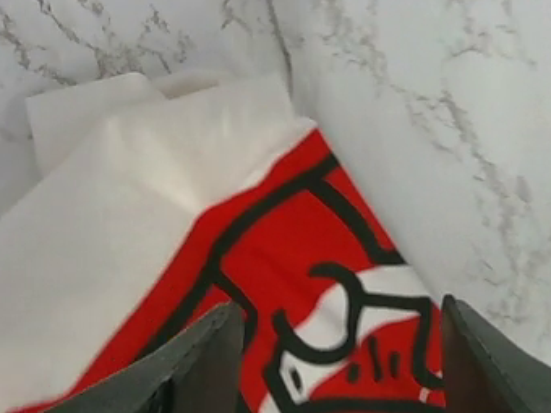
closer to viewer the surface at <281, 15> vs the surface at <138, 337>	surface at <138, 337>
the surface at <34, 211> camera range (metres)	0.214
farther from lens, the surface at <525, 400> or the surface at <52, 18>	surface at <52, 18>
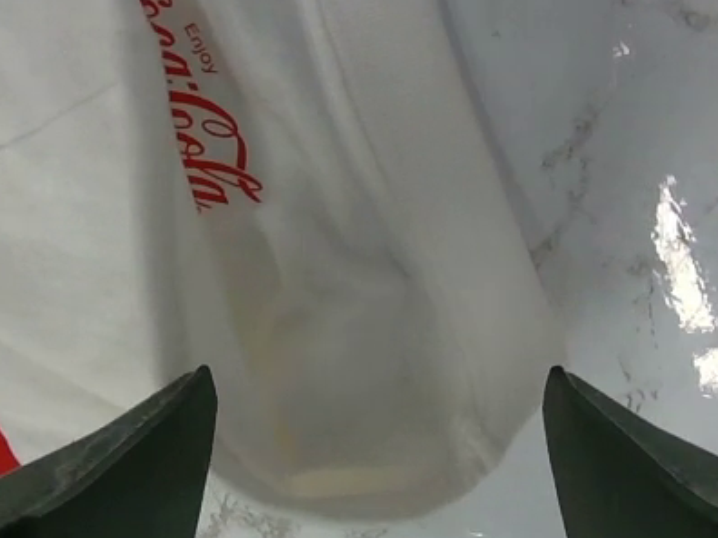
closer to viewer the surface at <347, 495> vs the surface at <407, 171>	surface at <407, 171>
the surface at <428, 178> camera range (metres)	0.162
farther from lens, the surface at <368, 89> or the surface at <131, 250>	surface at <131, 250>
